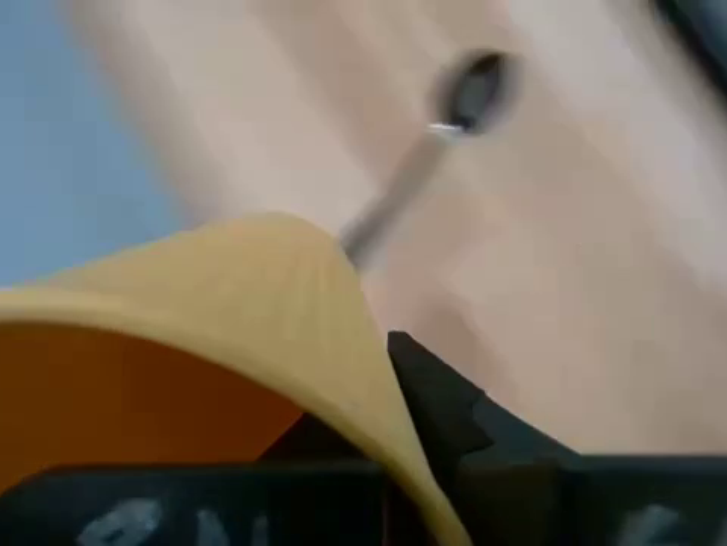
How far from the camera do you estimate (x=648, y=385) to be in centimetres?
31.8

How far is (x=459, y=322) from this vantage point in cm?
29.9

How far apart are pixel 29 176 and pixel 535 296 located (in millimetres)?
301

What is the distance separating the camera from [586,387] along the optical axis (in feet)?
1.018

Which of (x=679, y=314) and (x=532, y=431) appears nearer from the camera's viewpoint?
(x=532, y=431)

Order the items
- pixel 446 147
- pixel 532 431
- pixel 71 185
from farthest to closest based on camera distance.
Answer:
pixel 446 147 > pixel 71 185 > pixel 532 431

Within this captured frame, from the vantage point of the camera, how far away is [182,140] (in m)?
0.278

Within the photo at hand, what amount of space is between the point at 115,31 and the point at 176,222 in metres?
0.119

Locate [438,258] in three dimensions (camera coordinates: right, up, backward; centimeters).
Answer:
(4.5, 0.9, -30.0)

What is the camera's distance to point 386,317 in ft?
0.952

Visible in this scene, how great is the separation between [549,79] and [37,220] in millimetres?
320

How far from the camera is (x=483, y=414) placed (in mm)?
70

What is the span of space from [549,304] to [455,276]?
63mm

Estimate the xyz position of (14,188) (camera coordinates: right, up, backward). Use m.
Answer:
(-0.191, 0.046, -0.258)

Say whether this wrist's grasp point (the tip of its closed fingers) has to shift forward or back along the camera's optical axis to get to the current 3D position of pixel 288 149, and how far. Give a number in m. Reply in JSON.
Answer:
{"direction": "forward", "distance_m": 0.179}

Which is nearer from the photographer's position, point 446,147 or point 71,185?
point 71,185

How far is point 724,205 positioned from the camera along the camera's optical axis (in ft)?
1.118

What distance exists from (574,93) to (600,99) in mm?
19

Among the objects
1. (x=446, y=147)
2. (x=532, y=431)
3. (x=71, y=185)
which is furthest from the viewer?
(x=446, y=147)

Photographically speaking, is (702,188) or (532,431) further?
(702,188)

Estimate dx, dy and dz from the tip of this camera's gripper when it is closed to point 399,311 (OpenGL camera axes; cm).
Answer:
(1.6, -0.4, -18.2)

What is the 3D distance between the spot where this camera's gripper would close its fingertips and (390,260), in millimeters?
186

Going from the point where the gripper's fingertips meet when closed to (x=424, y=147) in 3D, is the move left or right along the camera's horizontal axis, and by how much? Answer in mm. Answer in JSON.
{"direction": "right", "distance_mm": 32}

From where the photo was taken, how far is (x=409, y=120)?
30.4 centimetres

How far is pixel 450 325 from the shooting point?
297mm

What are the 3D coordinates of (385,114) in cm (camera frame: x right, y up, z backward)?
(1.3, 9.6, -30.1)

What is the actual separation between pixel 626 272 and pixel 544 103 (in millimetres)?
120
